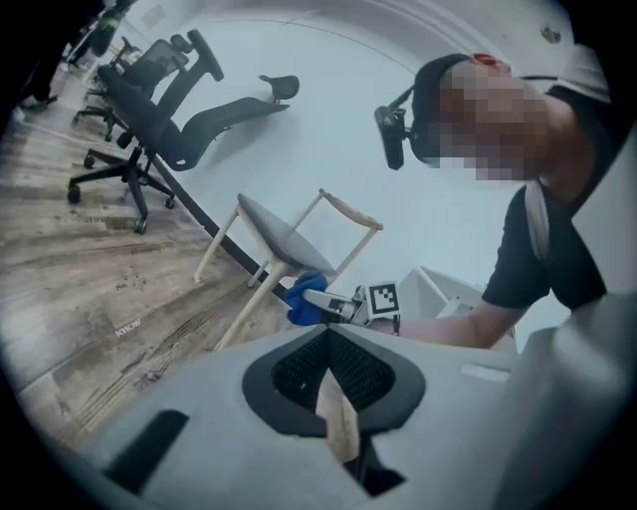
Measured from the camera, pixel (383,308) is 0.25 m away.
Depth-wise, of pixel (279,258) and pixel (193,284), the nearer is pixel (279,258).
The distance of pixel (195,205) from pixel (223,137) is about 0.53 m.
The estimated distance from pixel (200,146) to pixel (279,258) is 0.74 m.
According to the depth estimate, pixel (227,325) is 0.50 m from the camera.
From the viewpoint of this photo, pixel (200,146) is 0.51 m away.
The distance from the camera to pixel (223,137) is 0.81 m.
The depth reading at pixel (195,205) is 0.86 m.
